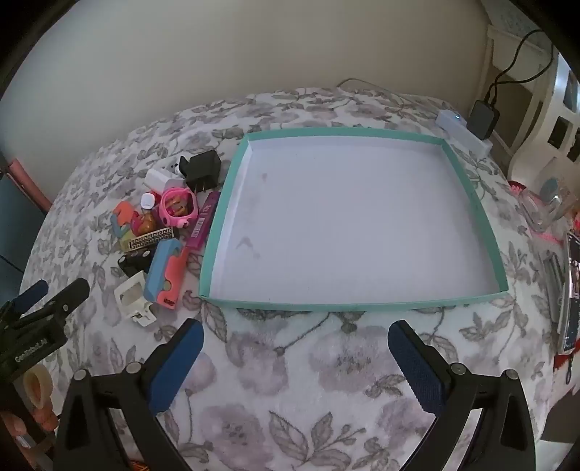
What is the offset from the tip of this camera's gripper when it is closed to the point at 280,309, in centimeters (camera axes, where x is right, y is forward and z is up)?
(-1.2, 5.0, -0.8)

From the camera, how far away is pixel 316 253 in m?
0.215

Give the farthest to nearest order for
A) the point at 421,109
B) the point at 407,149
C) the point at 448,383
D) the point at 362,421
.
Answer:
the point at 421,109 > the point at 407,149 > the point at 362,421 > the point at 448,383

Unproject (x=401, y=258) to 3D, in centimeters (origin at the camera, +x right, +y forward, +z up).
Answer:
(10.5, 20.1, -0.3)

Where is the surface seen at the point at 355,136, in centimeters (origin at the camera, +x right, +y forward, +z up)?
(8.6, 27.0, 16.4)

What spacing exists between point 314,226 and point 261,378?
6.13 inches

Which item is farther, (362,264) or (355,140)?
(355,140)

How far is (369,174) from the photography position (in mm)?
254

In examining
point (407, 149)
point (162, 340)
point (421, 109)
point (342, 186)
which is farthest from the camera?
point (421, 109)

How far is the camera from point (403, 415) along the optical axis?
138mm

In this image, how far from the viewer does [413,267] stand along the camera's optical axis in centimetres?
19.6

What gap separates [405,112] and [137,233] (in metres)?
0.496

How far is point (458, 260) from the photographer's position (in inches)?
7.51

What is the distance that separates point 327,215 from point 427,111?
0.372 metres

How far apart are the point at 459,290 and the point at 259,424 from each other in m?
0.227

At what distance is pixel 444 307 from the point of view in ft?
0.574

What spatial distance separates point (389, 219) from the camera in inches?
8.74

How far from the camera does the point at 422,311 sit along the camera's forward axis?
0.178 m

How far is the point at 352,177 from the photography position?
10.02 inches

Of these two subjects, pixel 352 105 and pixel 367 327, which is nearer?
pixel 367 327

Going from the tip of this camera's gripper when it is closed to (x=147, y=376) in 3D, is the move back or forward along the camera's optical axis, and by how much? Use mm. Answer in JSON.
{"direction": "back", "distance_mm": 71}

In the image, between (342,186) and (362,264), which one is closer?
(362,264)

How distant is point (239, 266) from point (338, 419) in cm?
17.1

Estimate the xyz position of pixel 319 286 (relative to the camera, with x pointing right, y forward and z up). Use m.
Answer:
(0.023, 0.201, -0.028)

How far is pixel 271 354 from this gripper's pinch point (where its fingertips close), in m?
0.074

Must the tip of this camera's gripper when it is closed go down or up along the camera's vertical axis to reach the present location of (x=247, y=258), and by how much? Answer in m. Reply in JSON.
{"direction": "up", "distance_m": 0.033}

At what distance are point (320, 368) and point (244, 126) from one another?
1.233 ft
